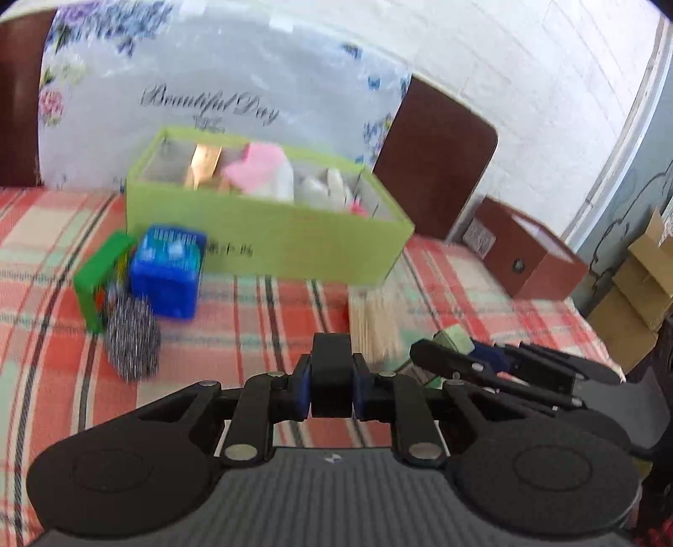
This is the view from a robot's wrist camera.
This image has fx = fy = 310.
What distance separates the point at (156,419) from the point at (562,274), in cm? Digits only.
65.6
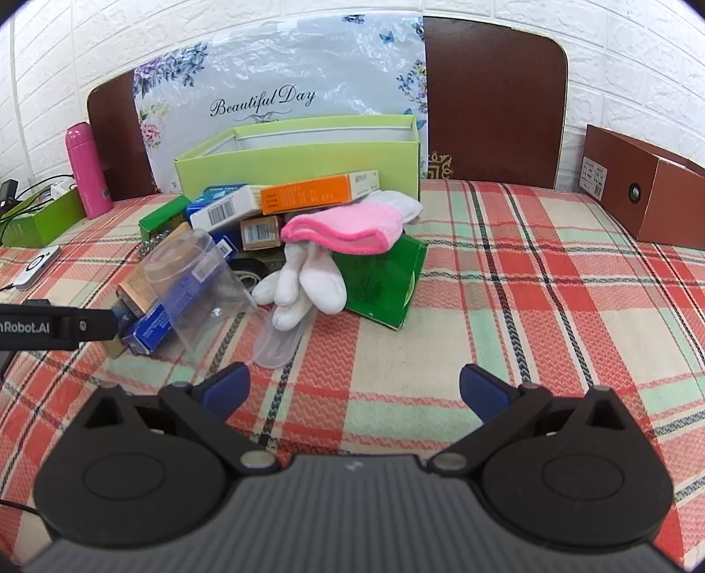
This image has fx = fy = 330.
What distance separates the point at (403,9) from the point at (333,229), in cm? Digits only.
39.3
